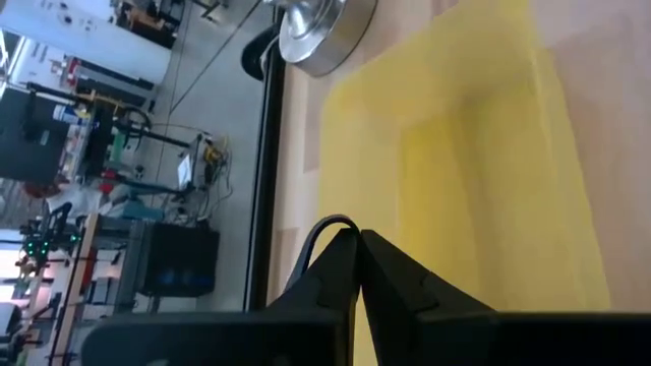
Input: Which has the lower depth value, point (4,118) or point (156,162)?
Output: point (4,118)
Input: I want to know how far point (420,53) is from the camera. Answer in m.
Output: 0.18 metres
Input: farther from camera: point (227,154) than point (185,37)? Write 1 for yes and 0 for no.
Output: 0
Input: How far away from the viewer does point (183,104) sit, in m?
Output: 4.29 metres
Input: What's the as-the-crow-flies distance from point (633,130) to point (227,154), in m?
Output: 2.88 metres
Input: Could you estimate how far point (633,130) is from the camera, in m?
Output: 0.15 metres
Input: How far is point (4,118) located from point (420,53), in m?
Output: 3.12 metres
